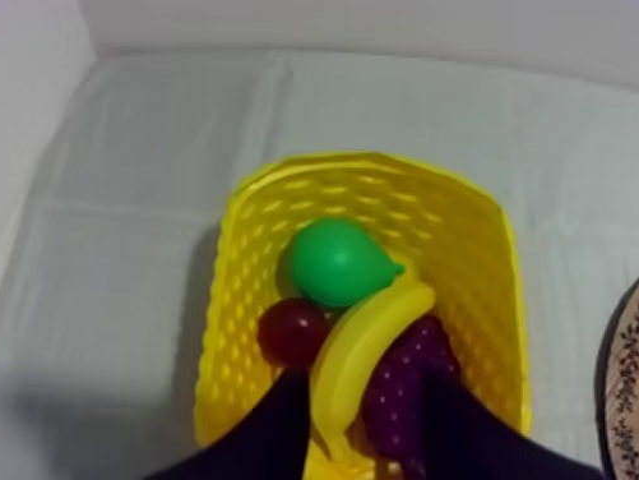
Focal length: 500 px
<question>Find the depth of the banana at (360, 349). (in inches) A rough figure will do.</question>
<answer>I'd estimate 12 inches.</answer>
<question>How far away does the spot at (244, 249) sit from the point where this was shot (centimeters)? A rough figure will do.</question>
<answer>About 34 centimeters from the camera.</answer>
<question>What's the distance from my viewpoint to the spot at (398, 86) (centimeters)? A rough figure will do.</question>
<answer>Depth: 52 centimeters.</answer>
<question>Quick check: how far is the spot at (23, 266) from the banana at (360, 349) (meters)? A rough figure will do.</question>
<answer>I'd say 0.35 meters.</answer>
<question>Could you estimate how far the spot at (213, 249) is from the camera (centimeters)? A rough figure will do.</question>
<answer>I'd estimate 44 centimeters.</answer>
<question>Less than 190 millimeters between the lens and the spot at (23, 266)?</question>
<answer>No.</answer>
